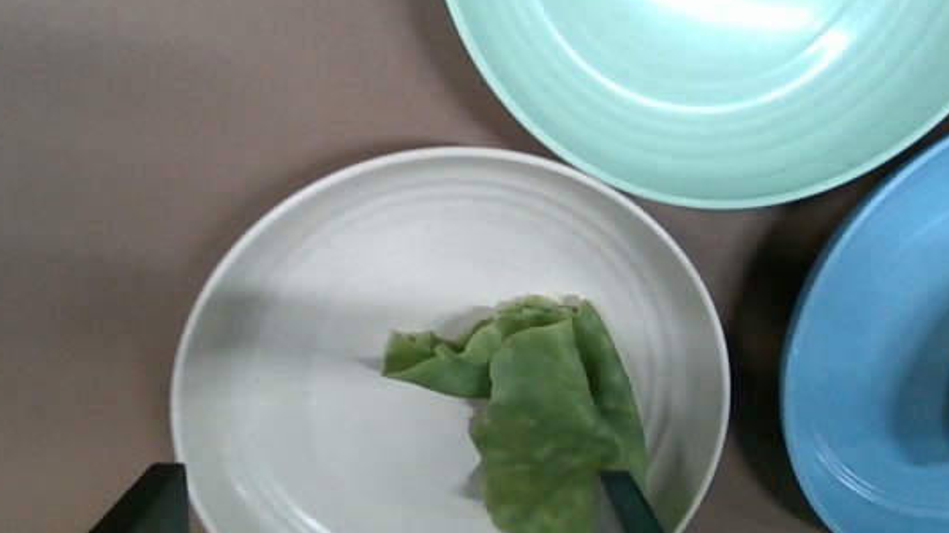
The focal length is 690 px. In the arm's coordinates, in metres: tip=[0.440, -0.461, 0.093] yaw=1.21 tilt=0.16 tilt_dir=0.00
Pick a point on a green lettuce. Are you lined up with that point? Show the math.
Green lettuce: at (558, 421)
Where the gripper would land: (392, 349)
Error right in the image: about 0.060 m
Error up in the image: about -0.025 m
Image right, in the arm's axes = (cos(yaw), sin(yaw)) = (cos(1.21), sin(1.21)) = (0.353, 0.936)
Image up, in the arm's axes = (-sin(yaw), cos(yaw)) = (-0.936, 0.353)
Move = error right * image right + error up * image up = 0.060 * (0.353, 0.936) + (-0.025) * (-0.936, 0.353) = (0.045, 0.047) m
New position = tip + move = (0.440, -0.461) + (0.045, 0.047) = (0.485, -0.414) m
Length of the move = sqrt(0.045^2 + 0.047^2) = 0.065 m
Lined up (within 0.02 m)? 0.065 >= 0.02, so no
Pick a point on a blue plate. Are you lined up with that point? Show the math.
Blue plate: at (898, 304)
Where the gripper would land: (392, 349)
Error right in the image: about 0.196 m
Error up in the image: about 0.009 m
Image right, in the arm's axes = (cos(yaw), sin(yaw)) = (cos(1.21), sin(1.21)) = (0.353, 0.936)
Image up, in the arm's axes = (-sin(yaw), cos(yaw)) = (-0.936, 0.353)
Move = error right * image right + error up * image up = 0.196 * (0.353, 0.936) + 0.009 * (-0.936, 0.353) = (0.061, 0.187) m
New position = tip + move = (0.440, -0.461) + (0.061, 0.187) = (0.501, -0.274) m
Length of the move = sqrt(0.061^2 + 0.187^2) = 0.197 m
Lined up (within 0.02 m)? 0.197 >= 0.02, so no
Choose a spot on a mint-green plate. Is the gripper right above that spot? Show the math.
Mint-green plate: at (727, 4)
Where the gripper would land: (392, 349)
Error right in the image: about 0.117 m
Error up in the image: about 0.120 m
Image right, in the arm's axes = (cos(yaw), sin(yaw)) = (cos(1.21), sin(1.21)) = (0.353, 0.936)
Image up, in the arm's axes = (-sin(yaw), cos(yaw)) = (-0.936, 0.353)
Move = error right * image right + error up * image up = 0.117 * (0.353, 0.936) + 0.120 * (-0.936, 0.353) = (-0.071, 0.152) m
New position = tip + move = (0.440, -0.461) + (-0.071, 0.152) = (0.369, -0.309) m
Length of the move = sqrt((-0.071)^2 + 0.152^2) = 0.168 m
Lined up (within 0.02 m)? 0.168 >= 0.02, so no
